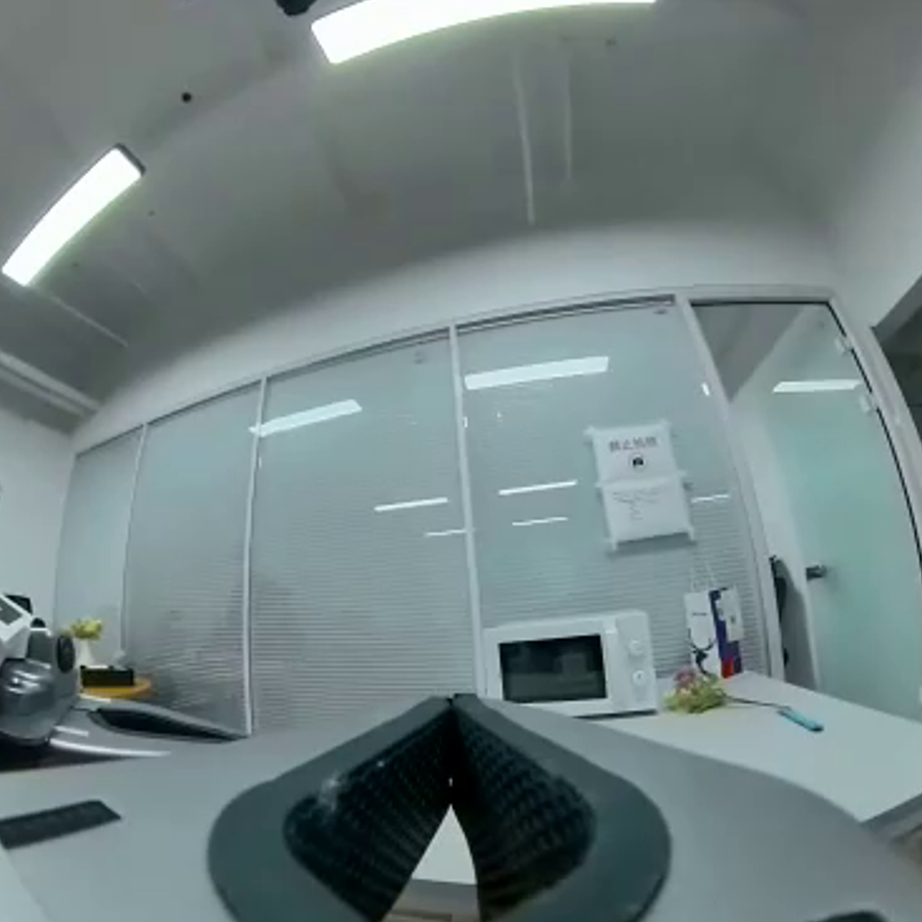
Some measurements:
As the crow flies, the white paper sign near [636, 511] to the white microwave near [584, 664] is 69.0 centimetres.
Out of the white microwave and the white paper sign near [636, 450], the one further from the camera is the white paper sign.
